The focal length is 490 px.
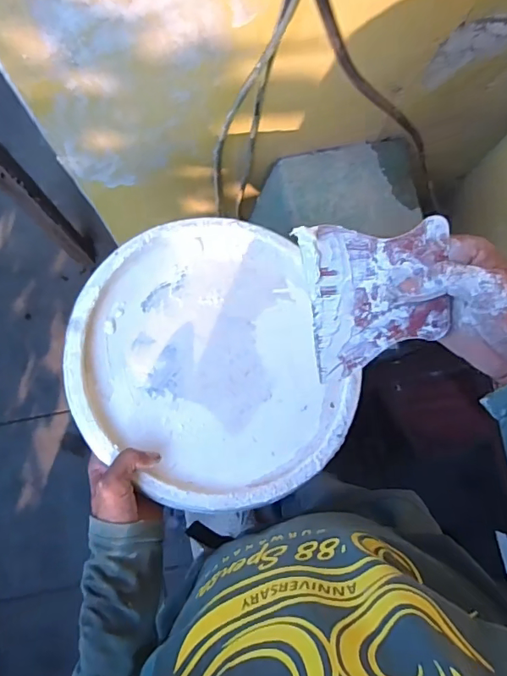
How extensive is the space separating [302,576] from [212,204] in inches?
21.90

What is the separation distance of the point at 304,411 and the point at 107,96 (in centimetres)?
36.9

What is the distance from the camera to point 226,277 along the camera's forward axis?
53.0 cm

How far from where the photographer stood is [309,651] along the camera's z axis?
286 millimetres

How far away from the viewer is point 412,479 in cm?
223.2

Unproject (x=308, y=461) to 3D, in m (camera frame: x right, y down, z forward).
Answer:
(0.053, 0.124, 0.485)

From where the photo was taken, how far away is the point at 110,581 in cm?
40.6

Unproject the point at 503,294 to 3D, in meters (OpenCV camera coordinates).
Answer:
(0.159, -0.026, 0.335)

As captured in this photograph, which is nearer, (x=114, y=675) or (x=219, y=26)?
(x=114, y=675)

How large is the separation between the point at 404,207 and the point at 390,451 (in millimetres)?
1774

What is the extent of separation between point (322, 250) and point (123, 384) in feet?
0.79

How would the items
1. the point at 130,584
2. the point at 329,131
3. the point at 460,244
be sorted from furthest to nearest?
the point at 329,131 > the point at 130,584 > the point at 460,244

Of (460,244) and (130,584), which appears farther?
(130,584)

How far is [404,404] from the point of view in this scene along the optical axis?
2240 millimetres

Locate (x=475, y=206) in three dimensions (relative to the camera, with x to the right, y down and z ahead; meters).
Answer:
(0.379, -0.225, 0.911)

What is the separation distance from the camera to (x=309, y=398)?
518 millimetres

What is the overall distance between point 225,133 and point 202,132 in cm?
2.7

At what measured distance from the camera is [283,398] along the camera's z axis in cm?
51.7

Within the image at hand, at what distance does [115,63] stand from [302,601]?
18.45 inches

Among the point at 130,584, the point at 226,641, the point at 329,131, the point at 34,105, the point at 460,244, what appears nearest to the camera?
the point at 226,641

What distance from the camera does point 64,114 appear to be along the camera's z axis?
0.49 meters

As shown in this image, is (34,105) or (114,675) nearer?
(114,675)

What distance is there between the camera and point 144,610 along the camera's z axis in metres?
0.42
